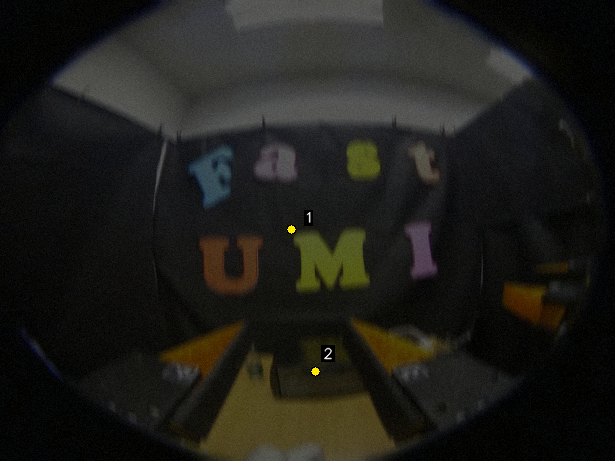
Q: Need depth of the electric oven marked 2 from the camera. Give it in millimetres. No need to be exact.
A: 394 millimetres
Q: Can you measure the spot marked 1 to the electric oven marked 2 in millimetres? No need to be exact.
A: 657 millimetres
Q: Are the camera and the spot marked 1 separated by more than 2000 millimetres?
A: no
